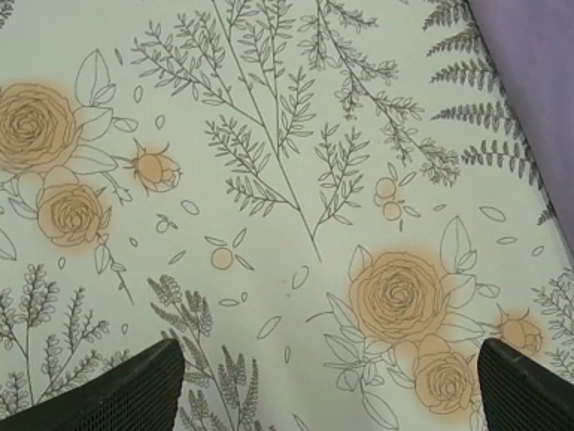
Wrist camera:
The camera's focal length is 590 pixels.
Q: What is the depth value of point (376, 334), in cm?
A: That's 24.3 cm.
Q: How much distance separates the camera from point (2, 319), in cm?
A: Roughly 24.1 cm from the viewpoint.
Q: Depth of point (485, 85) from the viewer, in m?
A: Point (485, 85) sits about 0.269 m away.
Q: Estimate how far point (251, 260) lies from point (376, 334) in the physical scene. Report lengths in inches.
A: roughly 2.4 in
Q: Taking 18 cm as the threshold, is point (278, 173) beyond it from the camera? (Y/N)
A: Y.
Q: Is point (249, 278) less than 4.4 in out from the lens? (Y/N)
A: N.
